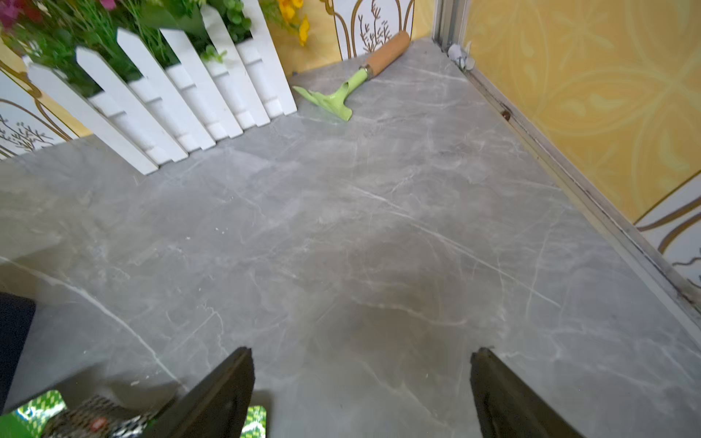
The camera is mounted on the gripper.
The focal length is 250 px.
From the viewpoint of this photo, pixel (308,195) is 257 mm away.
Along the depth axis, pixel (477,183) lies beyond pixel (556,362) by 78 mm.
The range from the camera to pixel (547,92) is 287 mm.
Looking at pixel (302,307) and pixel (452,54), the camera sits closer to pixel (302,307).
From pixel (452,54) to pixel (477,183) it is 239 mm.
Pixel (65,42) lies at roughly 209 mm from the camera.
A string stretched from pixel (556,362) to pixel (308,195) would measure 233 mm.
